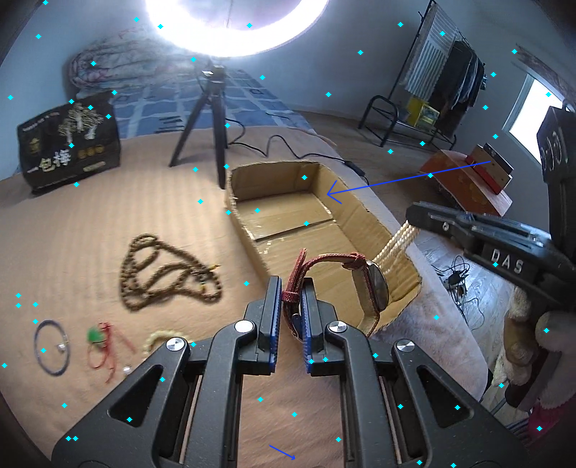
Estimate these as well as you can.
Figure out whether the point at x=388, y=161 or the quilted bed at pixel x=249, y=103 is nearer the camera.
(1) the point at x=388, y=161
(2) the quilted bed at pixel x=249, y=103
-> (2) the quilted bed at pixel x=249, y=103
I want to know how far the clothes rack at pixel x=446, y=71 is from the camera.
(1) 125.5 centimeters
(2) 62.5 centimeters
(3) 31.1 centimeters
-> (1) 125.5 centimeters
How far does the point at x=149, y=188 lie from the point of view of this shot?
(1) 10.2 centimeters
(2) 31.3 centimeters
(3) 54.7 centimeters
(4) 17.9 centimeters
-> (2) 31.3 centimeters
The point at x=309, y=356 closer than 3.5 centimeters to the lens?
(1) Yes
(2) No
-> (2) No
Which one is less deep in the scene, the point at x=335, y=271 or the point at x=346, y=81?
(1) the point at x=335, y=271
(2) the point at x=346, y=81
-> (1) the point at x=335, y=271
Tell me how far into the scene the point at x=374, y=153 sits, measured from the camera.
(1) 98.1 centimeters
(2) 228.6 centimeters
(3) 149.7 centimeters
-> (3) 149.7 centimeters
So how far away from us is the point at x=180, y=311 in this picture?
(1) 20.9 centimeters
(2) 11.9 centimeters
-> (1) 20.9 centimeters
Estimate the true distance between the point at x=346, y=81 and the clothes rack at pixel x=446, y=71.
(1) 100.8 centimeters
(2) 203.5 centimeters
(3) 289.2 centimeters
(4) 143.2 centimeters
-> (1) 100.8 centimeters
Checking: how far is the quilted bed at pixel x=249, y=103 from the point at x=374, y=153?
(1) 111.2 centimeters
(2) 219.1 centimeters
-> (1) 111.2 centimeters
